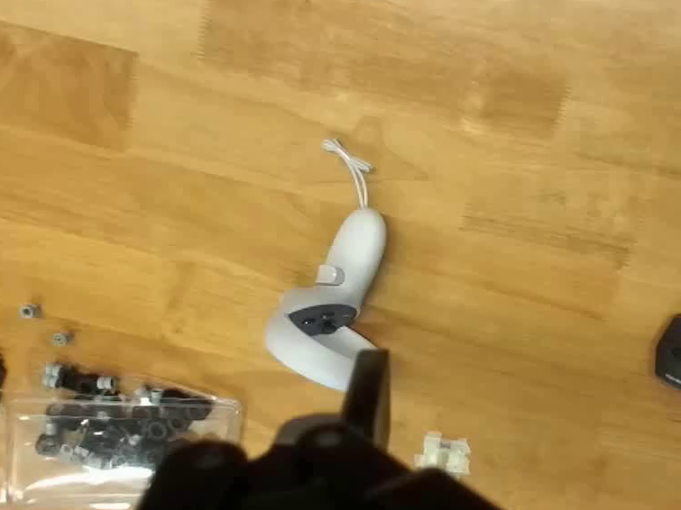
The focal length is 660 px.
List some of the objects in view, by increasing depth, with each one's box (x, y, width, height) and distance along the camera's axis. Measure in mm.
1. white VR controller: [265, 140, 121, 251], 502 mm
2. black screw knob: [187, 397, 26, 24], 583 mm
3. black screw knob: [73, 374, 26, 21], 591 mm
4. black screw knob: [34, 433, 27, 24], 602 mm

